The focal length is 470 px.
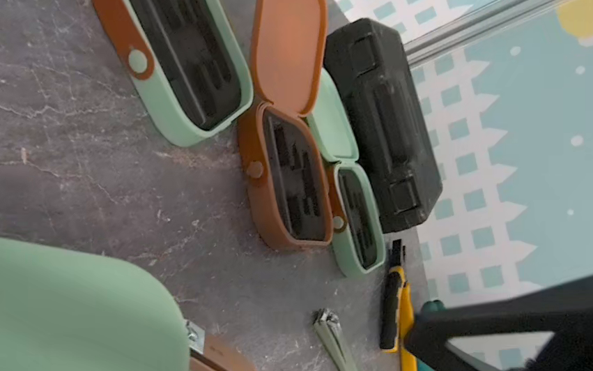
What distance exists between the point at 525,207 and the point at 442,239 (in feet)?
0.41

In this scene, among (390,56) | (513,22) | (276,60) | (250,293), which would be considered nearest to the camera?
(250,293)

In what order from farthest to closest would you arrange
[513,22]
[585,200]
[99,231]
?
[513,22] → [585,200] → [99,231]

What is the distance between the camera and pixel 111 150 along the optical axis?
234 millimetres

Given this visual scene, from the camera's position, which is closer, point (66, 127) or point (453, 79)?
point (66, 127)

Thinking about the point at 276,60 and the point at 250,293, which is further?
the point at 276,60

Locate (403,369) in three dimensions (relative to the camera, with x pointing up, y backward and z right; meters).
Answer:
(-0.199, -0.538, 0.120)

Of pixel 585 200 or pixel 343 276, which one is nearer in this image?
pixel 343 276

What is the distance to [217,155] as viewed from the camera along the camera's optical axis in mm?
322

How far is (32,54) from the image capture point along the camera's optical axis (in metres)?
0.21

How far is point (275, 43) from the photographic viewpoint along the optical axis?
0.38 metres

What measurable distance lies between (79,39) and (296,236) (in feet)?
0.65

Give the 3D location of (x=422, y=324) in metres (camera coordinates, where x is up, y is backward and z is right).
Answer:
(-0.045, -0.162, 0.042)

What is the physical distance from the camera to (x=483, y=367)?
0.18 m

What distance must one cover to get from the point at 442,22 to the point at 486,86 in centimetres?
12.6

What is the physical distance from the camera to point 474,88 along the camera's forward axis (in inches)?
33.66

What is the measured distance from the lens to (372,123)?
565 millimetres

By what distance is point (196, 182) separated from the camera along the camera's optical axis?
0.954 feet

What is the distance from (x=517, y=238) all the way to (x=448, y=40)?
335 mm

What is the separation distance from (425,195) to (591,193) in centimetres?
30.1

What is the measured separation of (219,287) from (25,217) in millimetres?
130

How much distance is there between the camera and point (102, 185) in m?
0.22

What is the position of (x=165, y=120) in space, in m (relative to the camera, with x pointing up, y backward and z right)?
(0.034, -0.266, -0.076)
